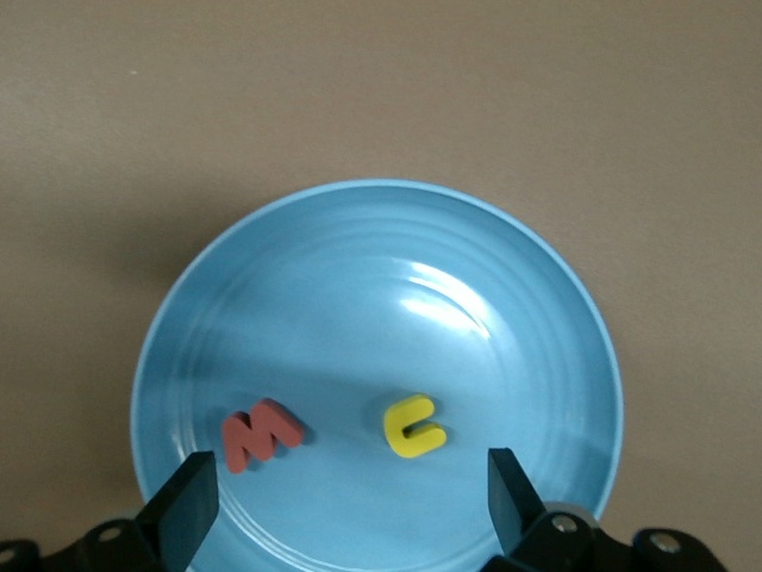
Prompt: Distance from the end of the fingers to the blue plate near (393, 299), please. A rough figure will do. (Use 'unknown' if it's out of view.)
Response: Around 7 centimeters

